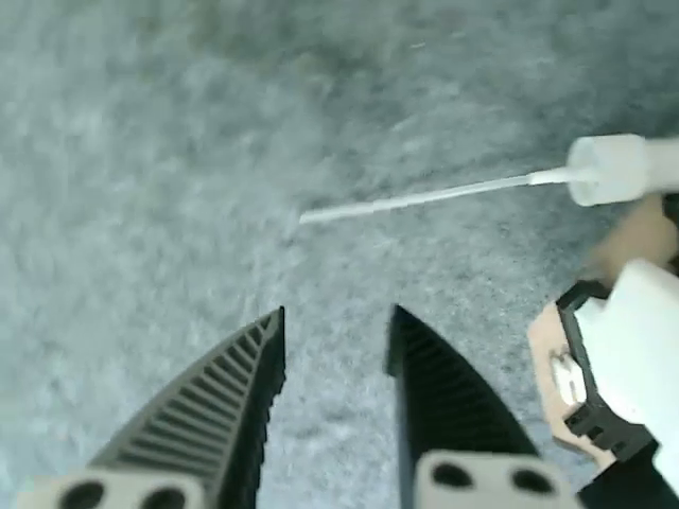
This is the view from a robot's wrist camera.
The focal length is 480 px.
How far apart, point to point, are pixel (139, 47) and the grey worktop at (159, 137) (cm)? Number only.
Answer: 2.8
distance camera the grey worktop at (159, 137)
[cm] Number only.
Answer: 16.2
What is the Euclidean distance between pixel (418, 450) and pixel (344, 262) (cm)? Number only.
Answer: 10.8
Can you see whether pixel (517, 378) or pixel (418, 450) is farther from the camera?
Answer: pixel (517, 378)
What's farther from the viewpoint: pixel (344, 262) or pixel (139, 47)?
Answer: pixel (344, 262)
